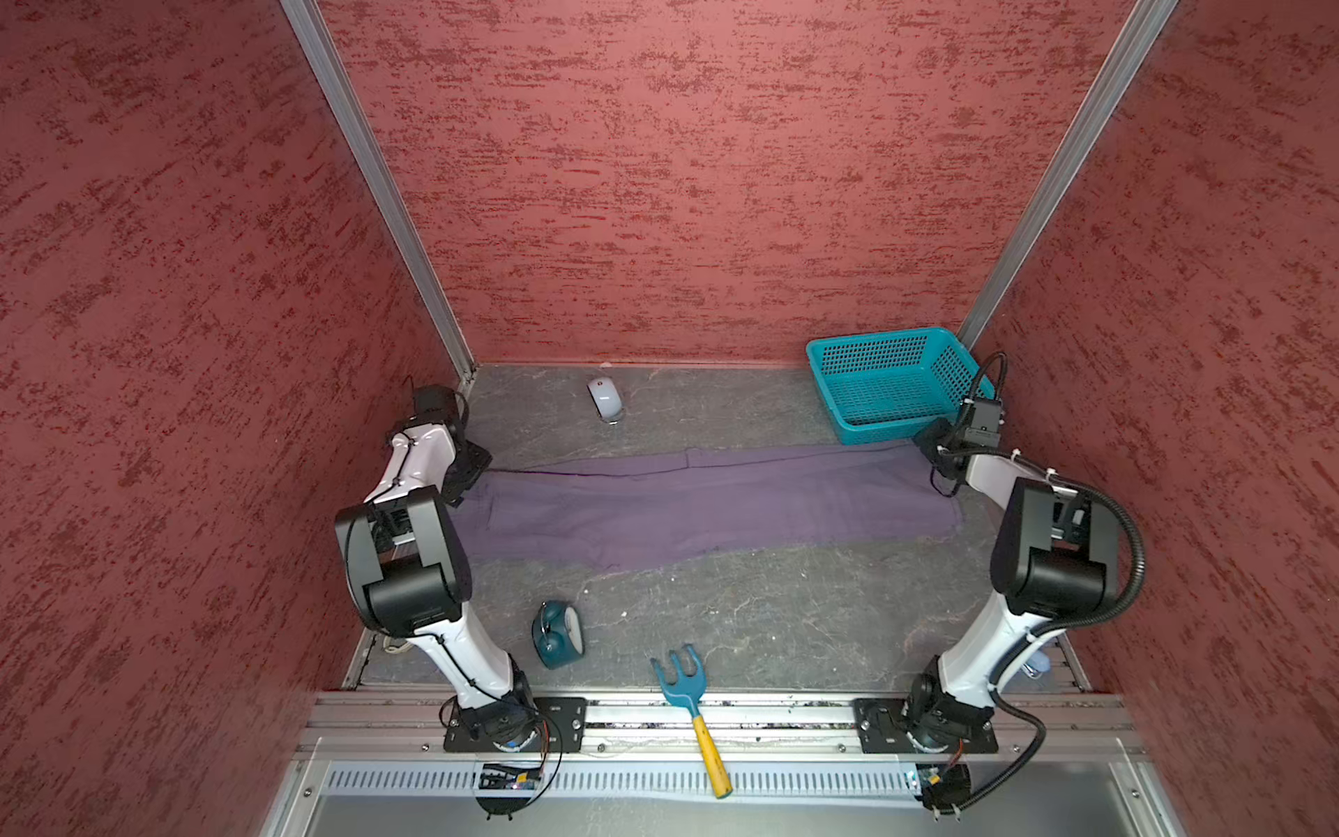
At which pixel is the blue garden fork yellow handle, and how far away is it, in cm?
(688, 691), 76.6 cm
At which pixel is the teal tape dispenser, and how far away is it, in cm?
(558, 638), 76.4 cm
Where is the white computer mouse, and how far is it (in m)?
(602, 390), 1.076 m
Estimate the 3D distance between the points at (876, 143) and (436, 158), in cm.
76.7
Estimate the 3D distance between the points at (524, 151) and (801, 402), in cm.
76.1
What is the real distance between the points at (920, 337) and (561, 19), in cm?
94.5
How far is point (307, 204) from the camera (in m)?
0.750
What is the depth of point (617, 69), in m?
0.772
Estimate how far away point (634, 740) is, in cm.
74.4
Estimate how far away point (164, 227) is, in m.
0.545
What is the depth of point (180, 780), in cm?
56.5
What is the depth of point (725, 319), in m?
1.160
